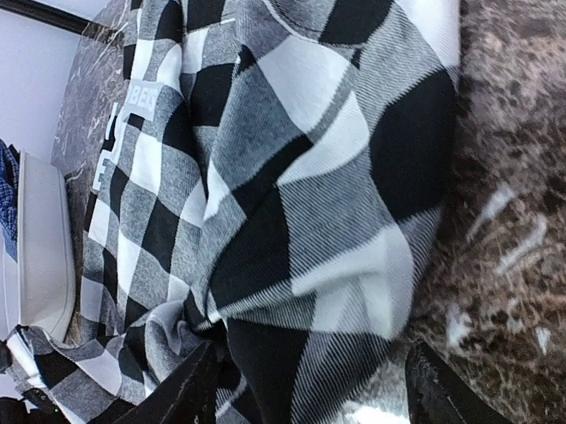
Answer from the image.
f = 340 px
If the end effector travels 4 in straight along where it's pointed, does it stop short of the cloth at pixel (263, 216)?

nope

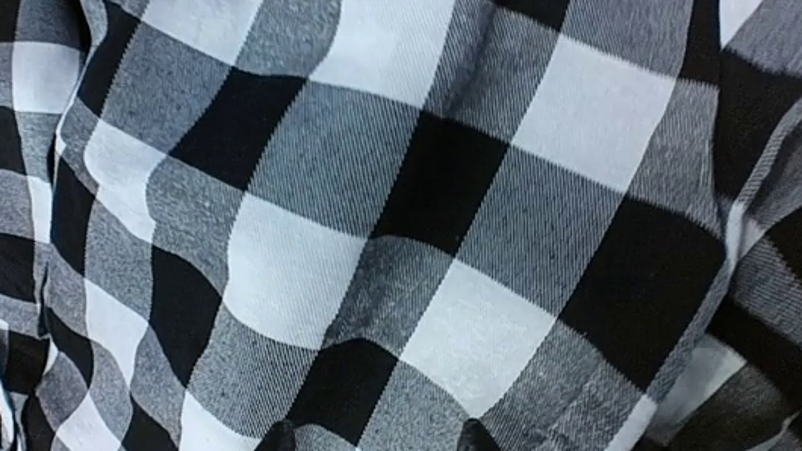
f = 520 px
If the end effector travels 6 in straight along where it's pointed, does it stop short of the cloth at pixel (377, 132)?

nope

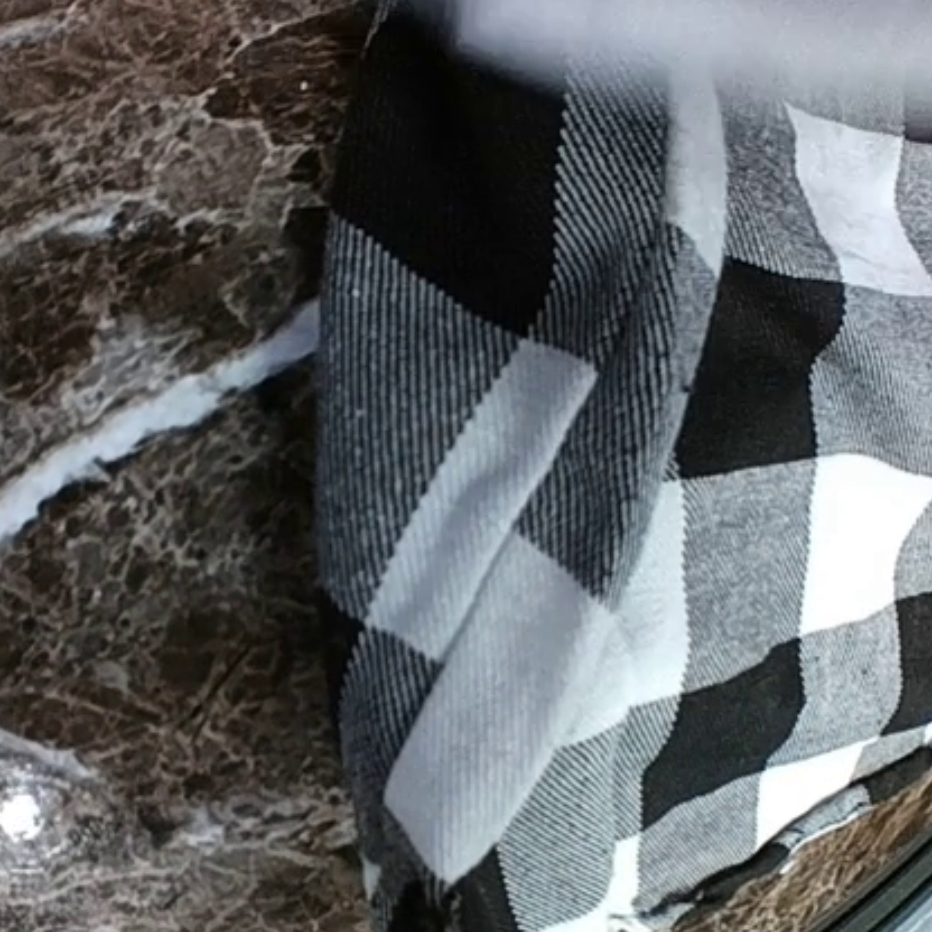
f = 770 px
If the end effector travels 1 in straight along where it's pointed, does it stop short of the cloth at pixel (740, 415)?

yep

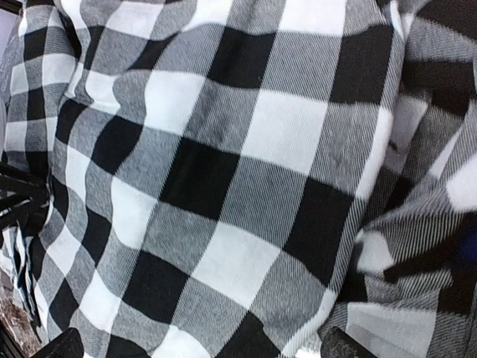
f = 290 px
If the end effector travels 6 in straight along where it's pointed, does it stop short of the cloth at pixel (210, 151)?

nope

